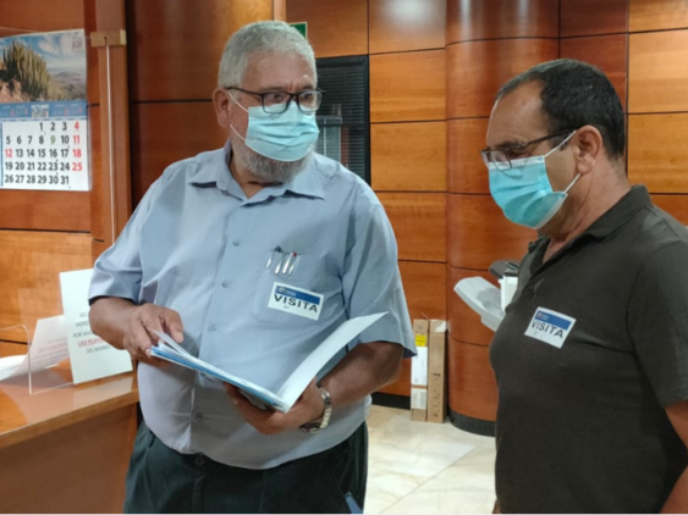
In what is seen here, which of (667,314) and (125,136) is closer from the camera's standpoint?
(667,314)

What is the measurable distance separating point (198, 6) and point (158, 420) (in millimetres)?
1546

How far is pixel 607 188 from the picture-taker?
1.45 meters

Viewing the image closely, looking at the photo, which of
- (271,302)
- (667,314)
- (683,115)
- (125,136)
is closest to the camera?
(667,314)

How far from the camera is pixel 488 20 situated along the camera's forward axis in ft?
16.1

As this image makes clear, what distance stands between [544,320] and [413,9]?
14.6 feet

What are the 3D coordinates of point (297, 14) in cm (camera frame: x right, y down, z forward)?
(-32, -167, 583)

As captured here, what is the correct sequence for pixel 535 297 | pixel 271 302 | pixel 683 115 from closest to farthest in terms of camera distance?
pixel 535 297, pixel 271 302, pixel 683 115

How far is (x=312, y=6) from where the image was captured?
5.79 metres

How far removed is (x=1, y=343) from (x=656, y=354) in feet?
7.06

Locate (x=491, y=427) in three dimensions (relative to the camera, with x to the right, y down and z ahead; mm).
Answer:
(899, 1038, 5205)

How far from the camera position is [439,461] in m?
4.82

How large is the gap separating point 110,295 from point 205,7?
4.28 feet

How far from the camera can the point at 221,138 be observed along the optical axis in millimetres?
2936

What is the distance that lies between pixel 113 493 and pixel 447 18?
3487 millimetres

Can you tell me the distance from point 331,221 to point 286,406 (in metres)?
0.50

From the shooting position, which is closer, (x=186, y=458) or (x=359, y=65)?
(x=186, y=458)

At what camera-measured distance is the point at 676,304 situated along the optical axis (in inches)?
48.1

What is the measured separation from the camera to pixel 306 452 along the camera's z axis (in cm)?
180

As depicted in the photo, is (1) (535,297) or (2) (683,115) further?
(2) (683,115)

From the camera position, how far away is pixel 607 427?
134cm

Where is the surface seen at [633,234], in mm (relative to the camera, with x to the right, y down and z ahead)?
(452, -35, 1343)

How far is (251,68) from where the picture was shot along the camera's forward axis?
1859 mm
